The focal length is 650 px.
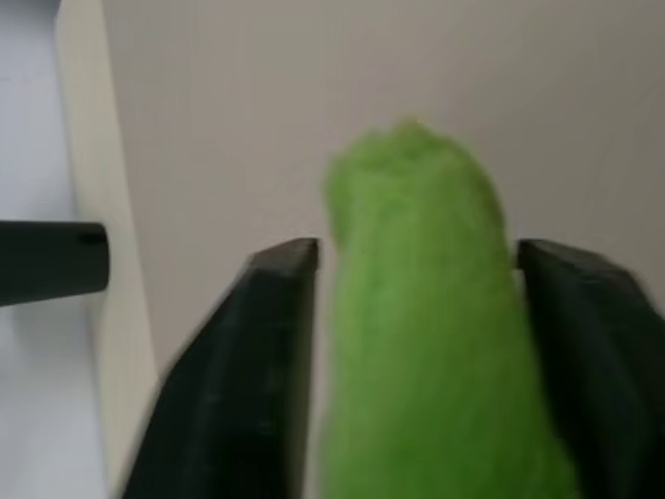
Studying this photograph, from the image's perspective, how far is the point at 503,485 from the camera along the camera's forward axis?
68 millimetres

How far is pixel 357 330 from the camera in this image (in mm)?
82

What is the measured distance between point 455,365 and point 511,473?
0.013 metres

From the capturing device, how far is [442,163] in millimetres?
97

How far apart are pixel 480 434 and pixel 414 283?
0.065 ft

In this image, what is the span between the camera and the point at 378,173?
98 millimetres

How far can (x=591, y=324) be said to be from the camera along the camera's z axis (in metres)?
0.073

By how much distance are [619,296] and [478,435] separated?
25 mm

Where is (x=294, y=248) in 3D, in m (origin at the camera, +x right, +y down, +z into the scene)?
(-0.005, 0.000, 0.096)

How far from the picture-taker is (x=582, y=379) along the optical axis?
7.1 cm

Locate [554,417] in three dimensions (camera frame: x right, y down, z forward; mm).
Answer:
(26, 20, 76)

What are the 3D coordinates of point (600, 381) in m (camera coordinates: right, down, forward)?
(0.028, 0.014, 0.068)

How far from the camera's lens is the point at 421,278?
8.2cm

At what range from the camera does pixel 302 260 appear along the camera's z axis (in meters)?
0.091

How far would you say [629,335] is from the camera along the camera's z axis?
2.75 inches
